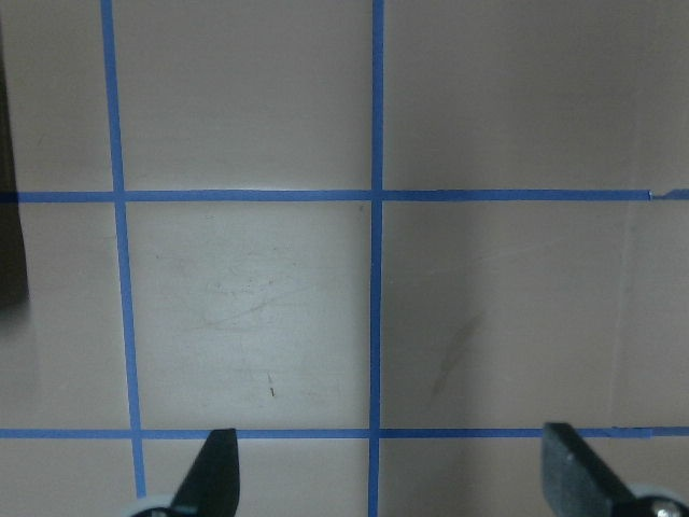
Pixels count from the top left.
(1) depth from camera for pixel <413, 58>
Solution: Somewhere near 445 millimetres.
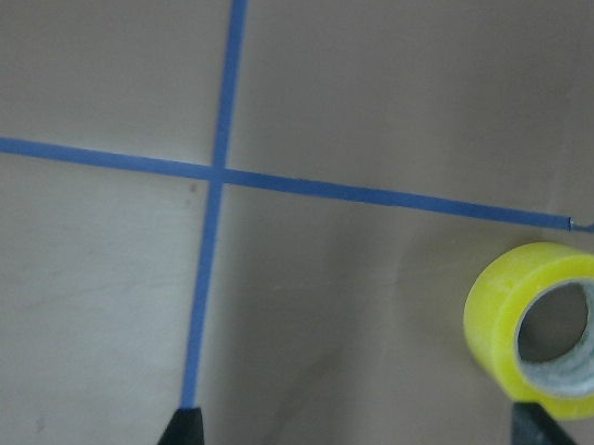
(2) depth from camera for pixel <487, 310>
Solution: Somewhere near 334 millimetres.
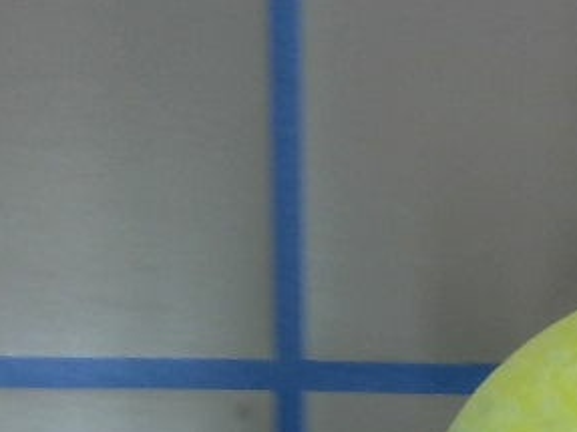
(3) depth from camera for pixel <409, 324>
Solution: Somewhere near 289 millimetres.
